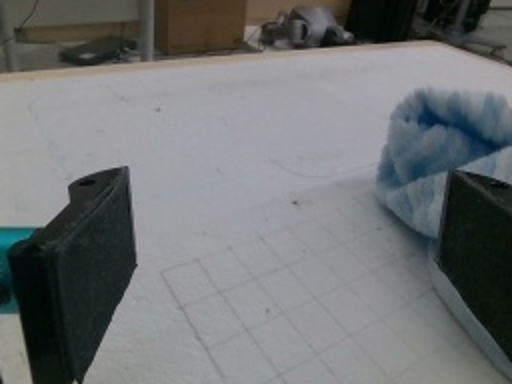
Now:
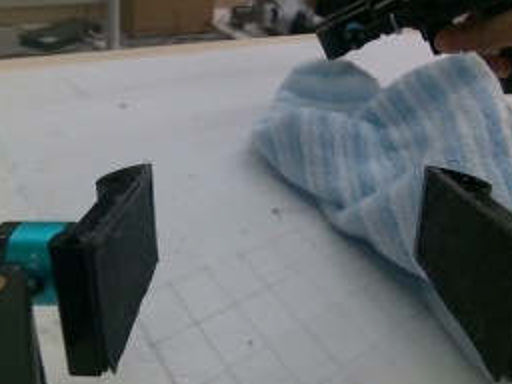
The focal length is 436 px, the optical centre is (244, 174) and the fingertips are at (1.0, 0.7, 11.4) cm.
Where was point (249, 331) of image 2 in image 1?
[266, 301]
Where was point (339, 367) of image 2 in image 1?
[347, 334]
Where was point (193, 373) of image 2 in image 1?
[216, 331]
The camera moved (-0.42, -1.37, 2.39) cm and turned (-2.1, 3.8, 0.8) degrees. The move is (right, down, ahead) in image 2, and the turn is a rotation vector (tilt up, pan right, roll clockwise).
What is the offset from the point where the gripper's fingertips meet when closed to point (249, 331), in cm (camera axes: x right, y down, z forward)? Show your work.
Same point in image 1: (266, 301)
Lens distortion: small
Without the rotation = (266, 301) rotated by (2.1, -3.8, -0.8) degrees = (239, 284)
Disparity in y = 284 - 331 = -47 px
Pixels from centre = 284 - 174 = 110 px
Depth = (focal length · move down - pixels from centre · move ahead) / disparity = (436 · (-1.37) - 110 · 2.39) / (-47) = (-597.32 - 262.9) / (-47) = -860.22 / (-47) = 18.3 cm
Right of the camera = (x - centre x) · depth / focal length = (249 - 244) · 18.3 / 436 = 0.2 cm
Down from the camera = (y - centre y) · depth / focal length = (331 - 174) · 18.3 / 436 = 6.6 cm
Offset = (right, down, depth) - fingertips = (0.2, 6.6, 18.3) - (1.0, 0.7, 11.4) = (-0.8, 5.9, 6.9) cm
Is that point where the fingertips would close? no
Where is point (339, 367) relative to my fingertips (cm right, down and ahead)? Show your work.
Same point in image 1: (347, 334)
Lens distortion: small
Without the rotation = (347, 334) rotated by (2.1, -3.8, -0.8) degrees = (318, 313)
Disparity in y = 313 - 367 = -54 px
Pixels from centre = 313 - 174 = 139 px
Depth = (focal length · move down - pixels from centre · move ahead) / disparity = (436 · (-1.37) - 139 · 2.39) / (-54) = (-597.32 - 332.21) / (-54) = -929.53 / (-54) = 17.2 cm
Right of the camera = (x - centre x) · depth / focal length = (339 - 244) · 17.2 / 436 = 3.7 cm
Down from the camera = (y - centre y) · depth / focal length = (367 - 174) · 17.2 / 436 = 7.6 cm
Offset = (right, down, depth) - fingertips = (3.7, 7.6, 17.2) - (1.0, 0.7, 11.4) = (2.7, 6.9, 5.8) cm
Is that point where the fingertips would close? no
